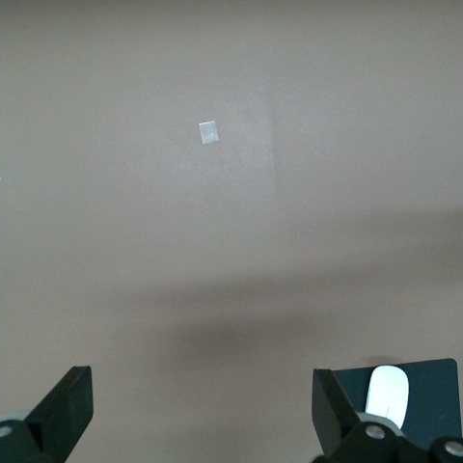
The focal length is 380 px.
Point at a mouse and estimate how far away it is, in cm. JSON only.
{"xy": [389, 391], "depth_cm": 56.0}
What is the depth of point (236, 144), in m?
0.547
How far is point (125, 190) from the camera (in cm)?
55.9
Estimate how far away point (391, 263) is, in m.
0.560
